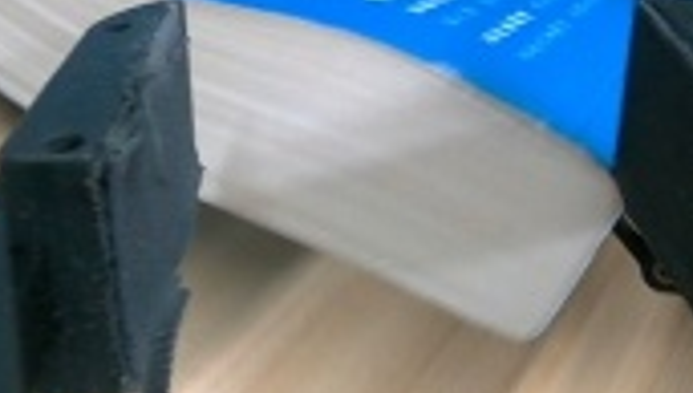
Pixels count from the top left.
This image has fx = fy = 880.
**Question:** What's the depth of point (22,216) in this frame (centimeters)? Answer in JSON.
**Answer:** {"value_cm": 7.4}

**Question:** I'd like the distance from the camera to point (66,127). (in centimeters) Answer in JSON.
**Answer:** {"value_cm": 7.7}

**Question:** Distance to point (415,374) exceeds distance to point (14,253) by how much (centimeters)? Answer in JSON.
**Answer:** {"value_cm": 12.6}

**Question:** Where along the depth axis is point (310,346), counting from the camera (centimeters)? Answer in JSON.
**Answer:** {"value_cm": 19.0}

